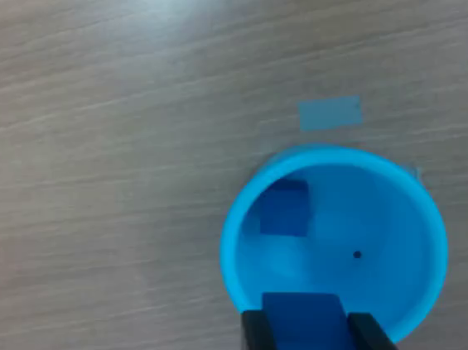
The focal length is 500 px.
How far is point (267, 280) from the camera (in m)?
0.28
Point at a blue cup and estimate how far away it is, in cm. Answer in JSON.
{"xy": [333, 219], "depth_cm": 29.3}
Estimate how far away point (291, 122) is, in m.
0.29
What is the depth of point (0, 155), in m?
0.31
